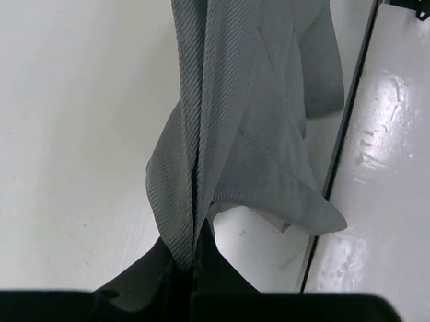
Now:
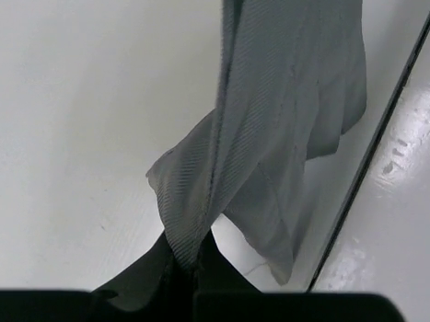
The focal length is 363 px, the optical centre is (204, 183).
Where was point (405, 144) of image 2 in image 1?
[371, 134]
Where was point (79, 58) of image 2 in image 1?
[39, 98]
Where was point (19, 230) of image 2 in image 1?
[4, 280]
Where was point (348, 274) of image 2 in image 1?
[337, 271]
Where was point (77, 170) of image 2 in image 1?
[53, 210]
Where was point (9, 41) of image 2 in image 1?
out of view
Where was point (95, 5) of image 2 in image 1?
[46, 43]
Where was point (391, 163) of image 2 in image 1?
[361, 154]
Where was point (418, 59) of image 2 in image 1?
[369, 49]
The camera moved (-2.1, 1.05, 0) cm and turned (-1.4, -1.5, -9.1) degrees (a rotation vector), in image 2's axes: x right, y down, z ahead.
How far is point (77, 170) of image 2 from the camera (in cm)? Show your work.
Match in image 1: (53, 210)
Lens distortion: small
With the camera's turn undone = (53, 210) rotated by (1.4, 1.5, 9.1) degrees = (62, 178)
Disparity in x = 62 - 77 = -15 px
Pixels from centre = 62 - 204 = -142 px
Depth = (focal length · move right - pixels from centre · move ahead) / disparity = (363 · (-2.1) - (-142) · 0) / (-15) = (-762.3 - 0) / (-15) = -762.3 / (-15) = 50.8 cm
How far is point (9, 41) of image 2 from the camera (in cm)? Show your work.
Match in image 1: out of view, so can't triangulate
Depth by eye ≈ 53.7 cm
